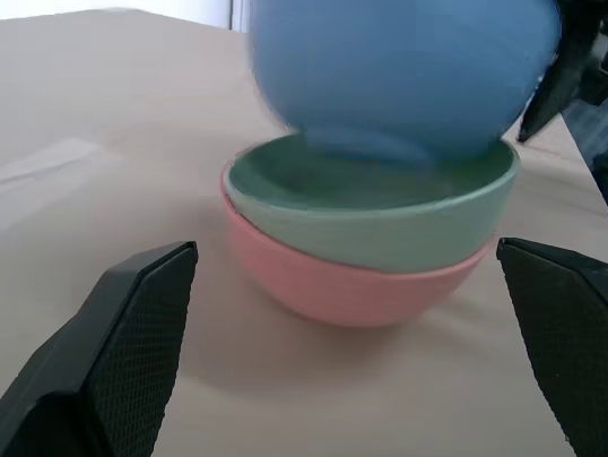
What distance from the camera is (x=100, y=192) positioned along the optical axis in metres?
0.303

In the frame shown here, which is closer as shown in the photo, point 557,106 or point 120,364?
point 120,364

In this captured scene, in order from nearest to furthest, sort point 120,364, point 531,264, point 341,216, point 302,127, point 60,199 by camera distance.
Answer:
point 120,364 → point 531,264 → point 341,216 → point 302,127 → point 60,199

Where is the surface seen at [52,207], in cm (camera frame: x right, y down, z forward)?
(-16.0, -1.3, 28.3)

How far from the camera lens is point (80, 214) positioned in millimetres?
279

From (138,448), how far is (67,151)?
34.0 centimetres

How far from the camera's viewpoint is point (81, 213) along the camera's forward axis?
280 mm

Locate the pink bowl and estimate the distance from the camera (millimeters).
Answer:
(342, 286), 161 millimeters

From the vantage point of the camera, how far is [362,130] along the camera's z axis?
0.195 m

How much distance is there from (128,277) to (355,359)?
0.459 ft

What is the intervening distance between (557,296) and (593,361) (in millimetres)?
13

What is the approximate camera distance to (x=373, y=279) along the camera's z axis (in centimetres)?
15.6

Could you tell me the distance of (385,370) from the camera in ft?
0.628

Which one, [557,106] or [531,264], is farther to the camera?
[557,106]

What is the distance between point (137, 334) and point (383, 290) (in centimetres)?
10.6

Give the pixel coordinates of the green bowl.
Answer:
[397,208]

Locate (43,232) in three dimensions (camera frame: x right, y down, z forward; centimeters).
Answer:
(-15.3, 0.2, 26.0)

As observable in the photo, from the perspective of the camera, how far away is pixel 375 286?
15.9 centimetres

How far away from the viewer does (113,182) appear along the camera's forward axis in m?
0.317
